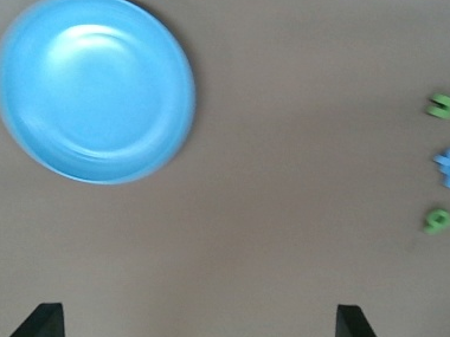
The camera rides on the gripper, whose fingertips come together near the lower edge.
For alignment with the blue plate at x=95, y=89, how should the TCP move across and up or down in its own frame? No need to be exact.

Left by 13 cm; up by 11 cm.

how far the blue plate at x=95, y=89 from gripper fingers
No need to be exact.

~38 cm.

